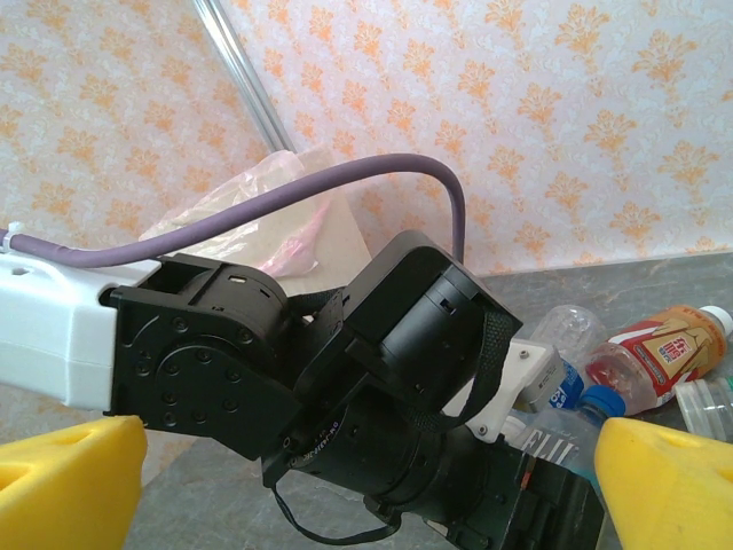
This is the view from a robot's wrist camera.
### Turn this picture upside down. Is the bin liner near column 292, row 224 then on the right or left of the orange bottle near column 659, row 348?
Right

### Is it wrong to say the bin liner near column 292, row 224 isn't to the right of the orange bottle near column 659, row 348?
No

